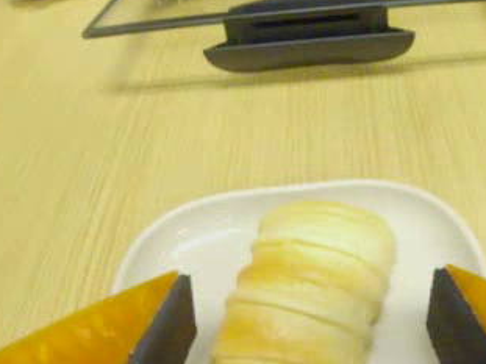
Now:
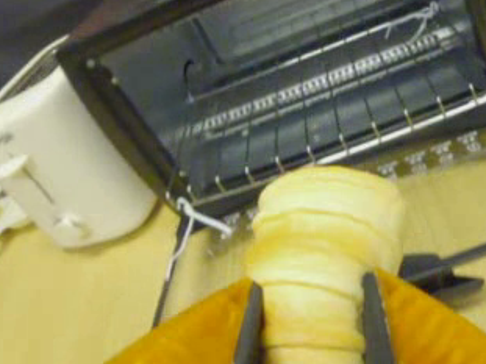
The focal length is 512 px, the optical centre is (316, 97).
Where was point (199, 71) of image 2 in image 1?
out of view
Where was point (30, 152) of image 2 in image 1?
out of view
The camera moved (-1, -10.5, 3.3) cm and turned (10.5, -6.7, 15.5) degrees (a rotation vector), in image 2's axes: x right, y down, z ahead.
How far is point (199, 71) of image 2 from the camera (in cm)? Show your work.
Same point in image 1: out of view, so can't triangulate
Depth by eye: about 47.3 cm
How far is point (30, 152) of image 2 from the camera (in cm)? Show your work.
Same point in image 1: out of view, so can't triangulate
Depth by eye: about 35.1 cm
